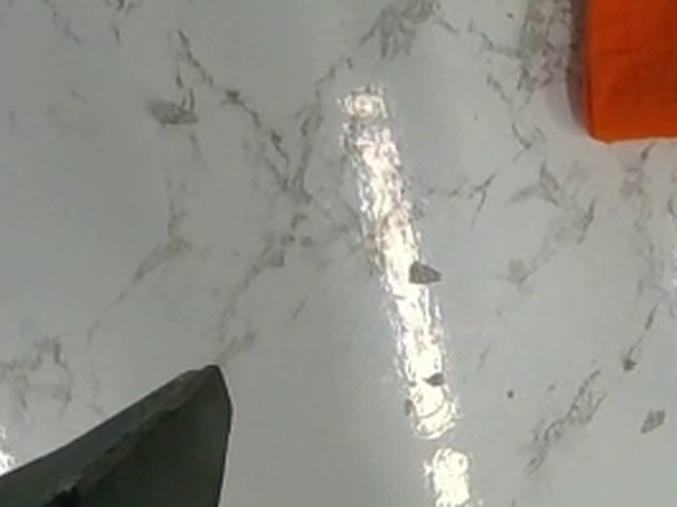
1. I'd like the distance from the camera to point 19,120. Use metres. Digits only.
0.256
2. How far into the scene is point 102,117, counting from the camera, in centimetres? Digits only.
26.2
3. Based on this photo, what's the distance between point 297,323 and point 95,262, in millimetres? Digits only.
58
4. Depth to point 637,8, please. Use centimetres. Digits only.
28.6
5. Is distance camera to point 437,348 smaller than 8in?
no
